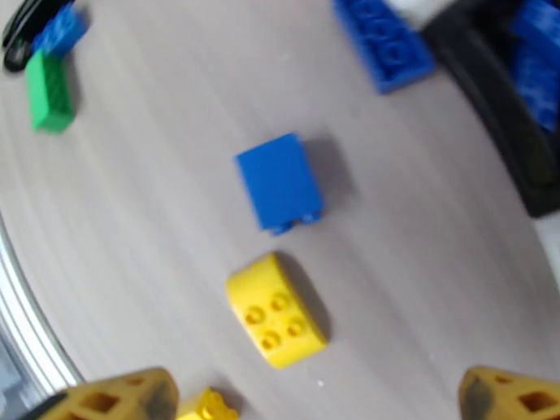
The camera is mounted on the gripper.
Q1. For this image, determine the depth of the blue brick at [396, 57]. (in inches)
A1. 7

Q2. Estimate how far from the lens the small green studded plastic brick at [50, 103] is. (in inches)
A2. 6

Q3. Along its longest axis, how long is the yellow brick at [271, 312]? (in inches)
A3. 2

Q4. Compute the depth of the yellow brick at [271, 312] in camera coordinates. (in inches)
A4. 7

